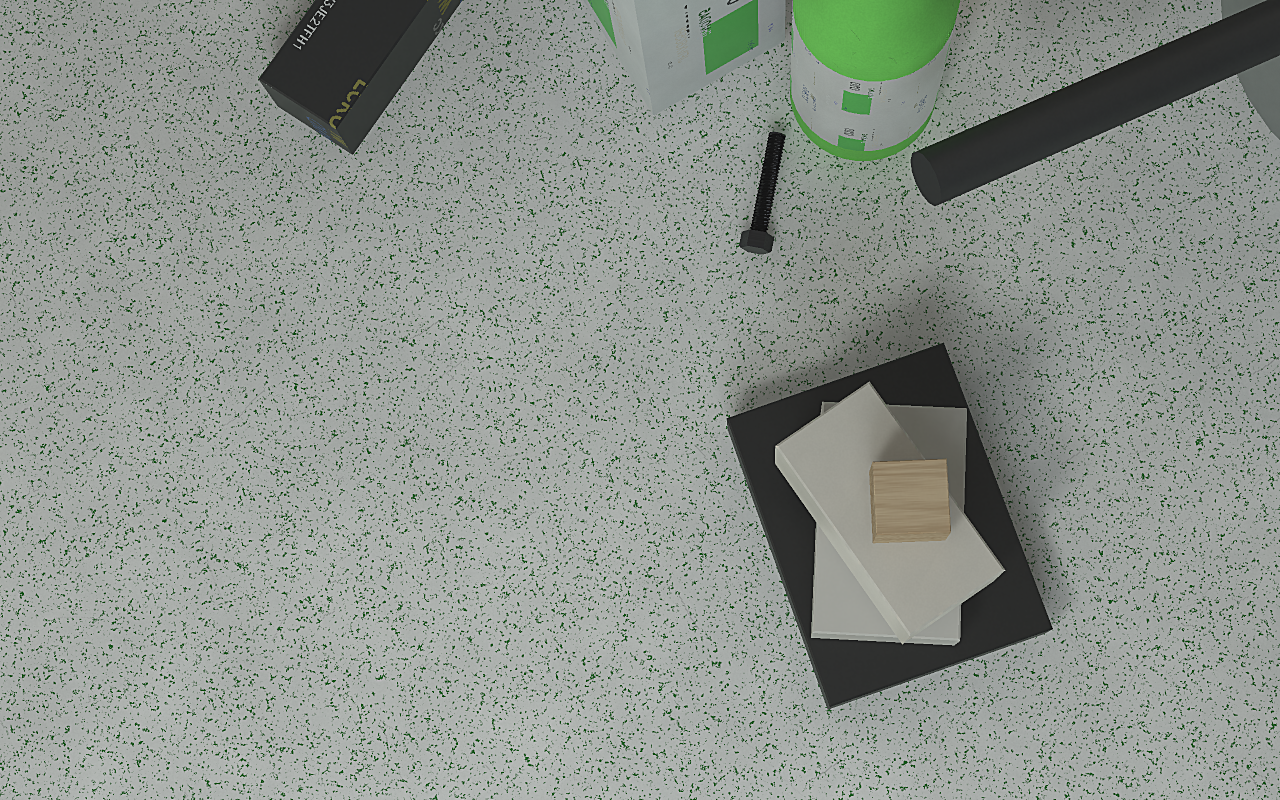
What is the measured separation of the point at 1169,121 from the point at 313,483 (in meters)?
0.40

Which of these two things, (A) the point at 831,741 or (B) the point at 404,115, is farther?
(B) the point at 404,115

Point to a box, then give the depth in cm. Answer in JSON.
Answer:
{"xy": [844, 515], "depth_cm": 79.0}

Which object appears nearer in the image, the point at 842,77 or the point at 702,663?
the point at 842,77

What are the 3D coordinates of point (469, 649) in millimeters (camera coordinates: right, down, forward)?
(-72, 106, 893)

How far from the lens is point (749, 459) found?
869 mm

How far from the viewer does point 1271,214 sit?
90.6cm

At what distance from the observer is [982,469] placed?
0.86m

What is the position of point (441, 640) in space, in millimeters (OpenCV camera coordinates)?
(-84, 102, 894)

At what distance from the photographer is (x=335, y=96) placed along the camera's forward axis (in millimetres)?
901

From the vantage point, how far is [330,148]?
3.074ft

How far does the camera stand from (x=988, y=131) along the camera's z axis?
0.78 meters

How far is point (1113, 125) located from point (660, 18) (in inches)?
7.07

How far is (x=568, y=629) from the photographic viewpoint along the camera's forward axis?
89.2cm

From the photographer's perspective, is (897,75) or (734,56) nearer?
(897,75)

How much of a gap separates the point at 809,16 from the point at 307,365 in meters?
0.27

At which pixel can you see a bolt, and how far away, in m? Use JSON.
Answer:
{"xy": [765, 199], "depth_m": 0.910}

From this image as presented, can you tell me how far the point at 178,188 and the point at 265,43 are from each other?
7.7 cm

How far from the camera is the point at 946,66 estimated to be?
92.7 cm
